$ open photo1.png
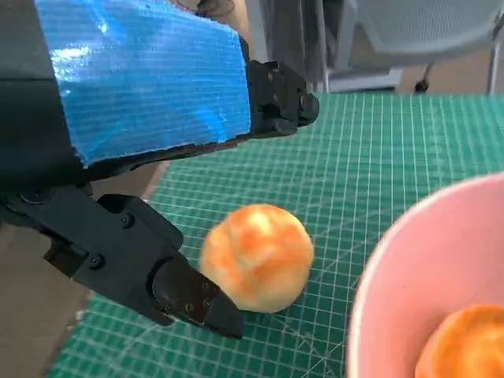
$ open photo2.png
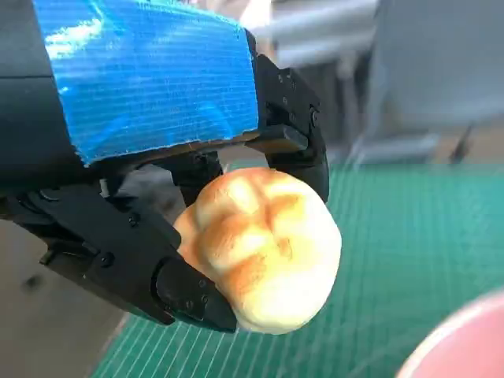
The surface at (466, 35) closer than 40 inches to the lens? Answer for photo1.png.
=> Yes
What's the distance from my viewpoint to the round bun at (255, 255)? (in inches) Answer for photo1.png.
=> 7.4
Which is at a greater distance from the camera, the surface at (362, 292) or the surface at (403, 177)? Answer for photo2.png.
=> surface at (403, 177)
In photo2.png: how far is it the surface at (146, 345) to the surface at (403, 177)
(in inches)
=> 11.0
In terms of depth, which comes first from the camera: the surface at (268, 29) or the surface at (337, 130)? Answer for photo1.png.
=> surface at (337, 130)
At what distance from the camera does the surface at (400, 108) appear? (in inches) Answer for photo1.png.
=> 12.4
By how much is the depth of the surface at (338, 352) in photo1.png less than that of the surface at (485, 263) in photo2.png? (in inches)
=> 1.3
